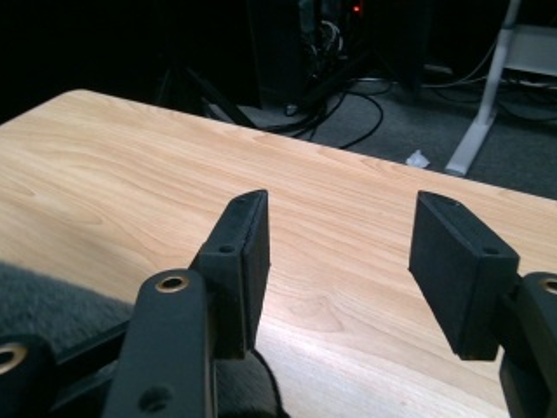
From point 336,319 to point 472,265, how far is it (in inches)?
7.13

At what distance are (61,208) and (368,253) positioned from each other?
0.929 feet

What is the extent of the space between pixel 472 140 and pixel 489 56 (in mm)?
492

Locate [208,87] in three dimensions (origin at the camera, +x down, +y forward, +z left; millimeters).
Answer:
(-444, 1413, 255)

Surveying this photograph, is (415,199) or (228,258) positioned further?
(415,199)

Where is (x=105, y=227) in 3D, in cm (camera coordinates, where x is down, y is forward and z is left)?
(1.6, 33.8, 14.8)

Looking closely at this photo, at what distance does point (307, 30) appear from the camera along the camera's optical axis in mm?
1536

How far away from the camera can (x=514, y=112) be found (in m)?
1.478

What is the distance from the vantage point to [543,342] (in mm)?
53

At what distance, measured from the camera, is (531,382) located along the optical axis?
0.061 m

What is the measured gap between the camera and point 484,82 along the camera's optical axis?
1.612 metres

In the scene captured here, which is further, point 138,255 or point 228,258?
point 138,255

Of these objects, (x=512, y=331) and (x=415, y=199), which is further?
(x=415, y=199)

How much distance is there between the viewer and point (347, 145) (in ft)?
4.761

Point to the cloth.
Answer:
(13,296)

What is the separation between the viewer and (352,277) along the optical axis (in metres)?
0.261

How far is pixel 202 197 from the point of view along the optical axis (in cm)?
34.9

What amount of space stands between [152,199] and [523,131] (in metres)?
1.494
